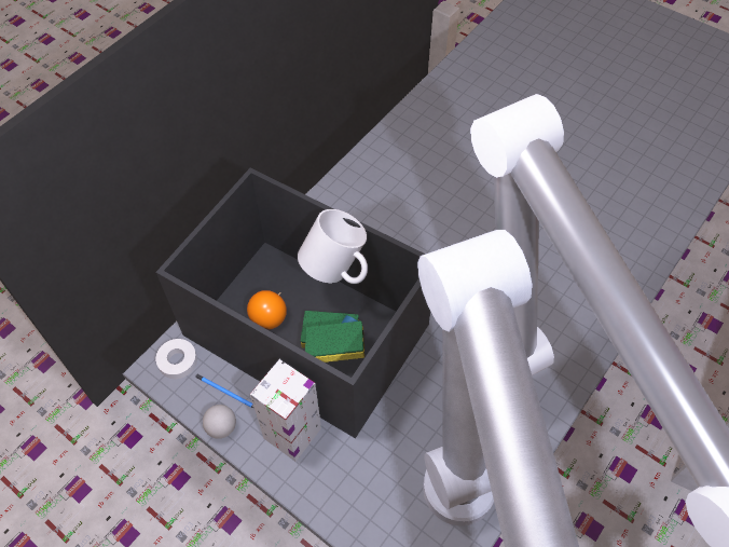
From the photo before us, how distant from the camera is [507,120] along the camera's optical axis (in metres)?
0.892

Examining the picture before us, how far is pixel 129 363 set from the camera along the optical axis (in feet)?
6.637

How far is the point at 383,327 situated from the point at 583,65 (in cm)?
85.2

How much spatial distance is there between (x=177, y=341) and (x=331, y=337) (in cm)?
29.6

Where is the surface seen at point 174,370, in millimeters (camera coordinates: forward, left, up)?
(1369, 341, -174)

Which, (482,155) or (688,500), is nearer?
(688,500)

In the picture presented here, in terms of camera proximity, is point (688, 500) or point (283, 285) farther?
point (283, 285)

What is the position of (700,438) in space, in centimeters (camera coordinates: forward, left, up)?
(80.5, -34.7, -17.0)

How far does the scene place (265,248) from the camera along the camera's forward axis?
1.529m

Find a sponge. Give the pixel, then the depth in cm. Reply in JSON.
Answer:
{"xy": [335, 341], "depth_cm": 131.8}

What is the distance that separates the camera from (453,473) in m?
1.136

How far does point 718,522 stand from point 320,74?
5.103 feet

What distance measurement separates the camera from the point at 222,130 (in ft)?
5.939

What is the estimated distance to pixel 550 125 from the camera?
2.951 feet

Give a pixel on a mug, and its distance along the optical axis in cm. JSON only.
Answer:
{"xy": [330, 254], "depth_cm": 124.3}

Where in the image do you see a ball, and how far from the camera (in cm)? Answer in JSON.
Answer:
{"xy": [219, 421], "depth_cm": 128.0}

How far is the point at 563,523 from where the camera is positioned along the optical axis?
28.17 inches

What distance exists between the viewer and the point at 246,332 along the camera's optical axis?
1.221 metres

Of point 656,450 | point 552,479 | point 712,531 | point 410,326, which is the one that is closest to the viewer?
point 552,479

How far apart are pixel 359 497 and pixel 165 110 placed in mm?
891
